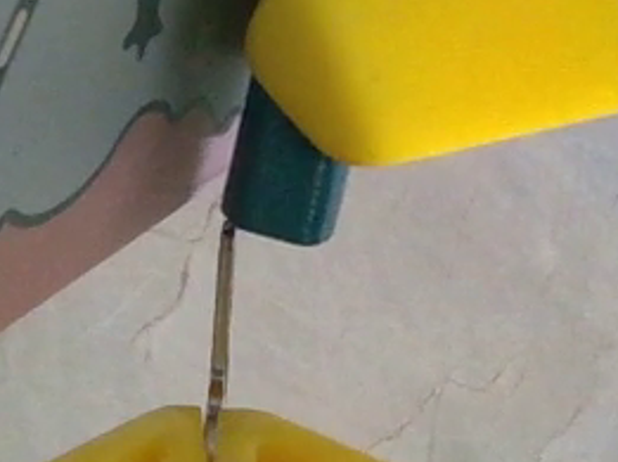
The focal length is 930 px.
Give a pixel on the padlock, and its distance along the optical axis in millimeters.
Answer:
(287, 185), 79 millimeters

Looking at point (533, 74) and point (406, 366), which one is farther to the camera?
point (406, 366)

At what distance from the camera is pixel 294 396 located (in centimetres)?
22.8

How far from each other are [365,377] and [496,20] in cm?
19.1

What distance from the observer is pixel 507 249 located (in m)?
0.321

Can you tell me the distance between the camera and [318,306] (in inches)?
9.71

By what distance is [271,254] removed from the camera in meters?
0.241

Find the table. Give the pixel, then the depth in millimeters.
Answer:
[526,323], 309 millimeters

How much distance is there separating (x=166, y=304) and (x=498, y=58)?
6.15 inches

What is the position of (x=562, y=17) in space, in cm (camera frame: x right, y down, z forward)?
(1.7, -1.4, 6.2)

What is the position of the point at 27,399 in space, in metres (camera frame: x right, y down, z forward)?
(-0.054, 0.032, 0.179)

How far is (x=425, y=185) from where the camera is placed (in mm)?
303

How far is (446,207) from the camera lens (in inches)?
12.06

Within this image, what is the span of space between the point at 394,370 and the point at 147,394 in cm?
8.0

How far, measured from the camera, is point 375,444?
0.240 meters

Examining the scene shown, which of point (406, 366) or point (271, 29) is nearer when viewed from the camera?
point (271, 29)

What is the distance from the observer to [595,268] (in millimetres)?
356

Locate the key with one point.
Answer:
(219,335)

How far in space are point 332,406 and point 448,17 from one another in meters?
0.180
